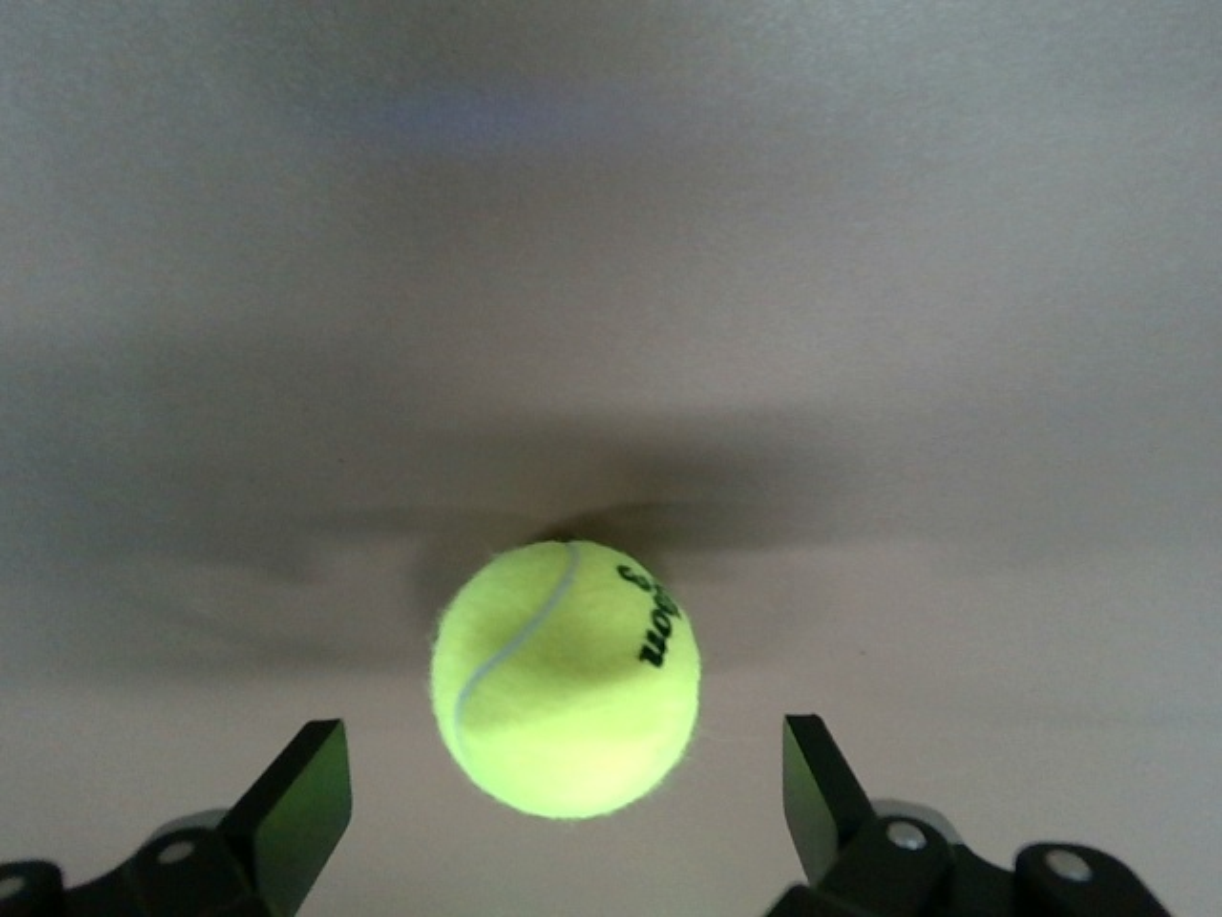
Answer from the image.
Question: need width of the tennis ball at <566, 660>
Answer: I'd say 6.3 cm.

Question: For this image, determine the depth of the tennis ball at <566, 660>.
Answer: Around 16.3 cm.

